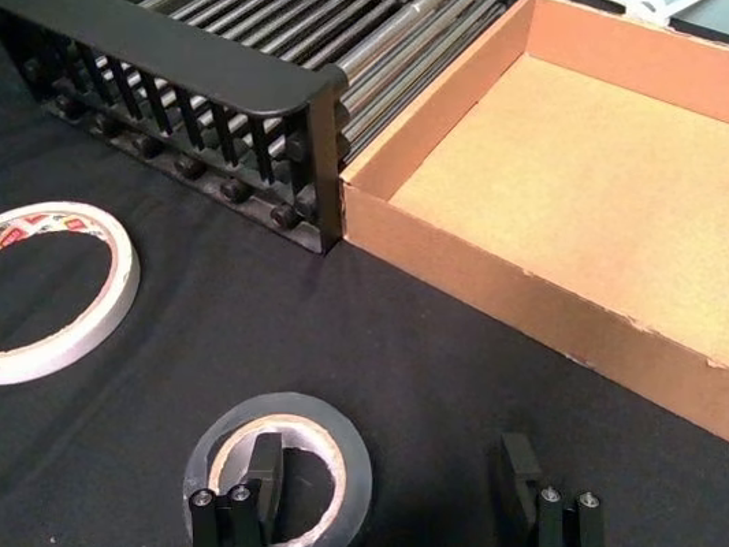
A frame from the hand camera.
- Answer this for the image: the white tape @ [29, 286] closer to the camera than the point at [63, 449]?
- no
- Along the viewing direction, how far away is the silver tape @ [289, 421]? No need to be exact. Use a full sentence.
- The image puts the silver tape @ [289, 421] at a depth of 19 cm.
- Which of the point at [279, 298] and the point at [47, 516] is the camera farther from? Use a full sentence.
- Seen from the camera, of the point at [279, 298] and the point at [47, 516] the further one is the point at [279, 298].
- How far apart are the silver tape @ [289, 421] and the white tape @ [29, 286] in real space, point to point? No need to be exact. Use a full sentence.
- The straight-line distance between the silver tape @ [289, 421] and the white tape @ [29, 286] is 15 cm.
- Give me the direct distance from the point at [279, 298] to the point at [573, 207]. No need to be exact. Use a full sentence.
- The Euclidean distance from the point at [279, 298] to the point at [573, 207] measures 15 cm.
- Determine the distance from the point at [47, 516] to the point at [194, 170]. No need to be exact. Use a full sentence.
- The direct distance between the point at [47, 516] and the point at [194, 170] works out to 17 cm.
